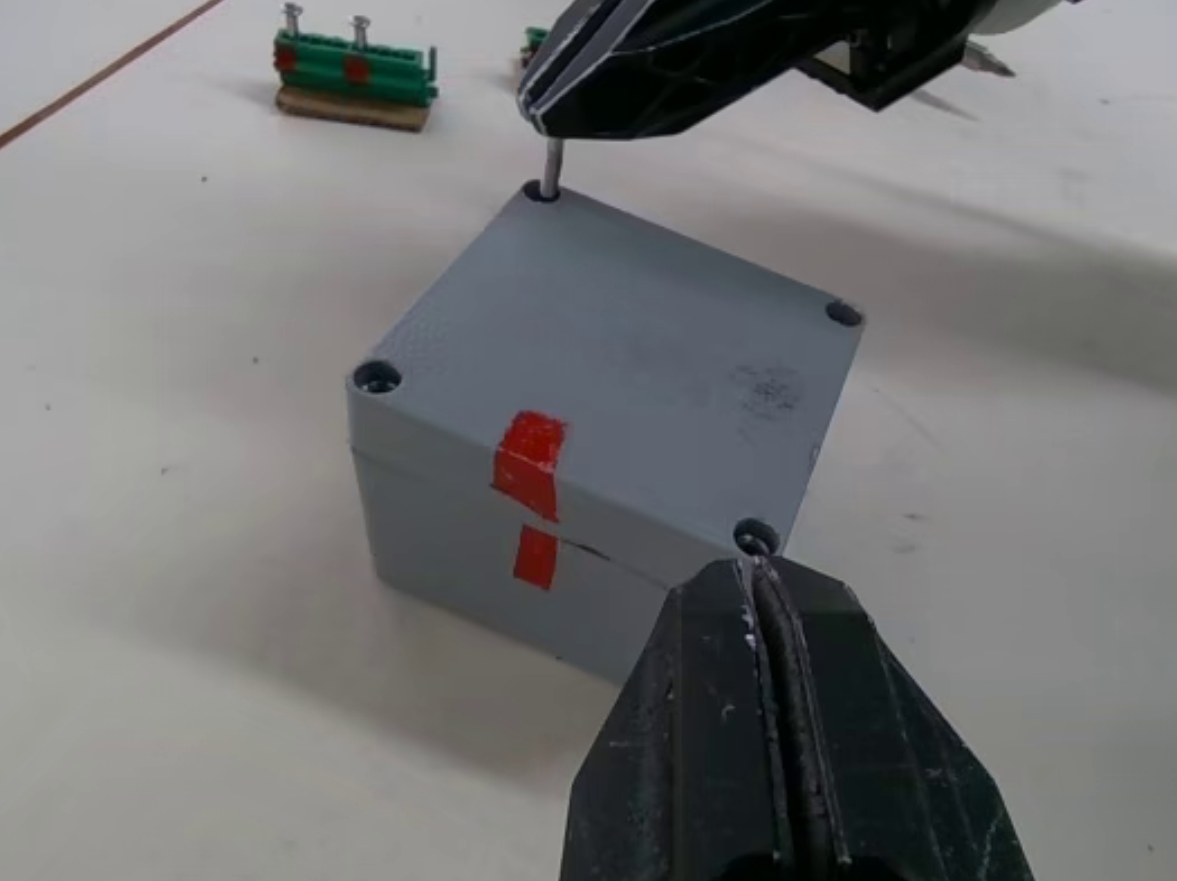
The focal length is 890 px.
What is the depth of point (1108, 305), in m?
0.30
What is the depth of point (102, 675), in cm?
15.9
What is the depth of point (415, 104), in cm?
27.6
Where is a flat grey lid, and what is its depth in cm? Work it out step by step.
Location: (619, 364)
Endpoints: (421, 302), (814, 460)
Span in pixels = √((814 - 421)² + (460 - 302)²) = 424 px
Actual span ≈ 7.4 cm
Distance from the camera = focal length · actual span / span in pixels = 890 · 7.4 / 424 = 15.5 cm
